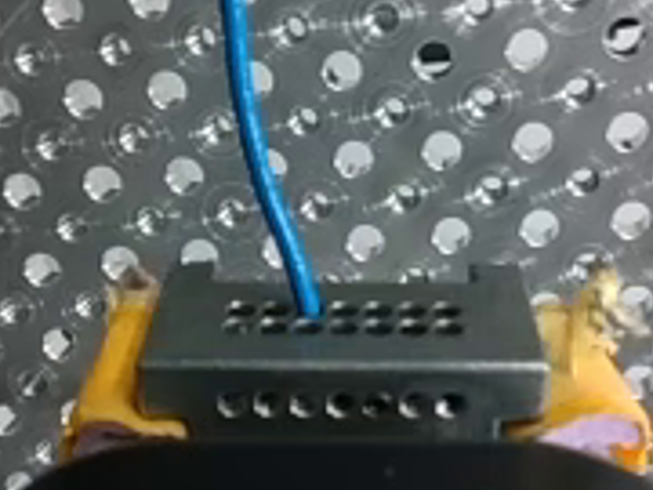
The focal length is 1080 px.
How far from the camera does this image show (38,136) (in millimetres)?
251

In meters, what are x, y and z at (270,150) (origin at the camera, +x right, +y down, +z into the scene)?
(-0.013, -0.021, 0.244)

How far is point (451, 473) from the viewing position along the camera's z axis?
0.087 m

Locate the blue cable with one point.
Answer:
(252, 128)

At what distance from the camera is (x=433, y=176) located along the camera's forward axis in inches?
9.51

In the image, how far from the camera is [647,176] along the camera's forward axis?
235 millimetres

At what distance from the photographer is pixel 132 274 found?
260 mm

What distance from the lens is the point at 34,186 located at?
10.11 inches

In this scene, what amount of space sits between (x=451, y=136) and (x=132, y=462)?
16.1cm

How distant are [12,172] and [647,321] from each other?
0.151m

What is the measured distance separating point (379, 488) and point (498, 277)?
0.170ft

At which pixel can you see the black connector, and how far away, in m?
(335,339), 0.122 m

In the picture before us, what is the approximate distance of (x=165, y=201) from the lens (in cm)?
25.3

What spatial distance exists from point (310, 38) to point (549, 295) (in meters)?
0.080

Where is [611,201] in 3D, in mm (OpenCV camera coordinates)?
(63, -10, 238)

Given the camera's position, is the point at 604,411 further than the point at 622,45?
No

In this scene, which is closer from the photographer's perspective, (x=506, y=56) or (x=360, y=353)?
(x=360, y=353)

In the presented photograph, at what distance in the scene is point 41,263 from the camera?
26.4 centimetres

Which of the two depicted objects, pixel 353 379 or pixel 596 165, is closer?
pixel 353 379
